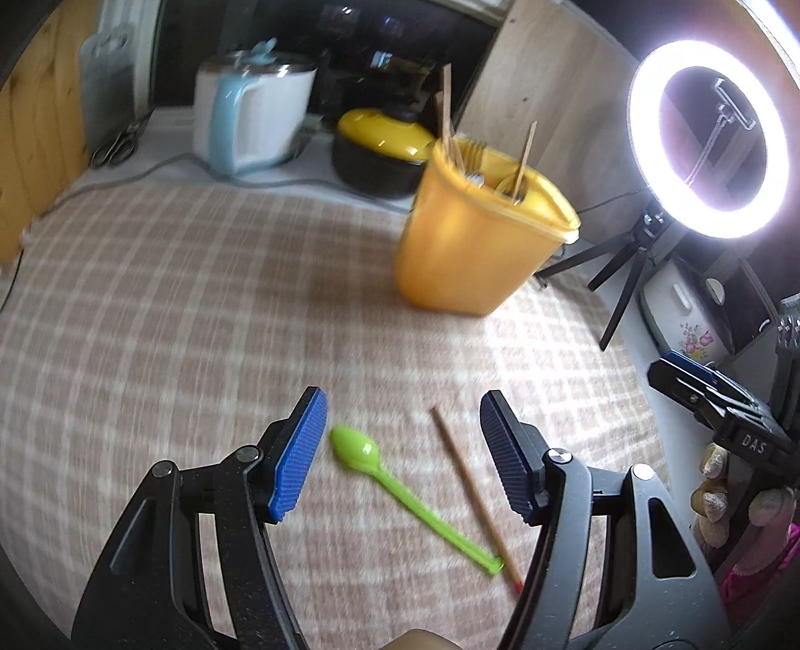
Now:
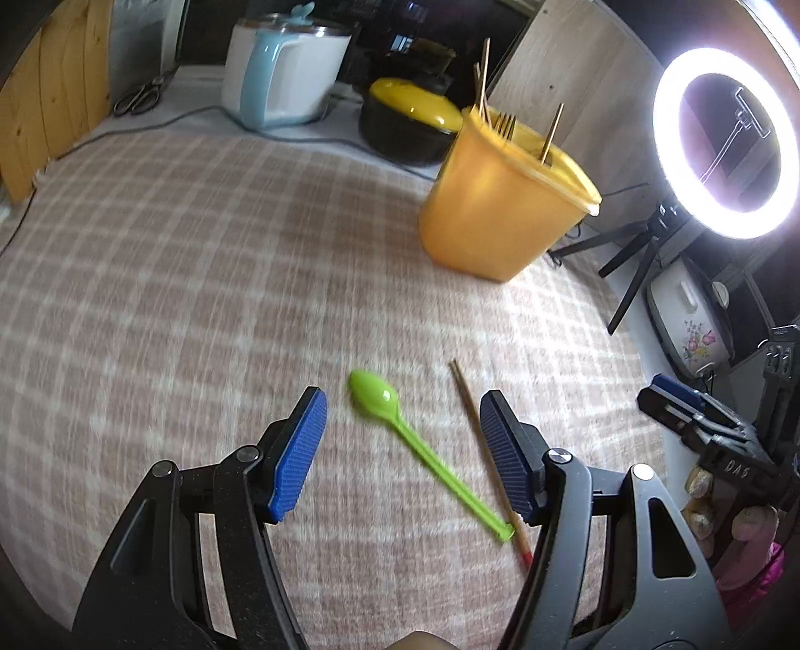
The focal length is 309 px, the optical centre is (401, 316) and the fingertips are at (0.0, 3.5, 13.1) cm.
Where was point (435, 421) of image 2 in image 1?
[418, 467]
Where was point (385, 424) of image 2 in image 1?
[367, 476]
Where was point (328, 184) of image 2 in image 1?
[302, 232]
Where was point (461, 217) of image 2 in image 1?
[432, 261]
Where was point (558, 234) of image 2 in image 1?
[537, 264]
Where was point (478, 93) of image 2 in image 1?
[441, 128]
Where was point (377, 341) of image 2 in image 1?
[356, 395]
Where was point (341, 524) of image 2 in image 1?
[332, 568]
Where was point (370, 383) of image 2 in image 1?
[351, 438]
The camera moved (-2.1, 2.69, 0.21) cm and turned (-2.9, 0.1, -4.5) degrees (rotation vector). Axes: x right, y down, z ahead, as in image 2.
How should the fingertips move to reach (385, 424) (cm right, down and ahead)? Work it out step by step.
In image 1: (367, 476)
Lens distortion: too large to triangulate
Depth by eye ≈ 19.8 cm
Right of the camera ≈ -1.1 cm
Down from the camera ≈ 7.2 cm
Offset = (right, down, depth) - fingertips = (-1.1, 7.2, 19.8) - (0.0, 3.5, 13.1) = (-1.1, 3.7, 6.7) cm
Would the fingertips close on that exact spot? no
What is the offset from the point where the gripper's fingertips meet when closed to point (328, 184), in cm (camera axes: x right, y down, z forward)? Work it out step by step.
In image 1: (302, 232)
Lens distortion: too large to triangulate
Depth by eye ≈ 30.4 cm
Right of the camera ≈ -7.8 cm
Down from the camera ≈ -14.1 cm
Offset = (right, down, depth) - fingertips = (-7.8, -14.1, 30.4) - (0.0, 3.5, 13.1) = (-7.8, -17.6, 17.3) cm
Would the fingertips close on that exact spot? no
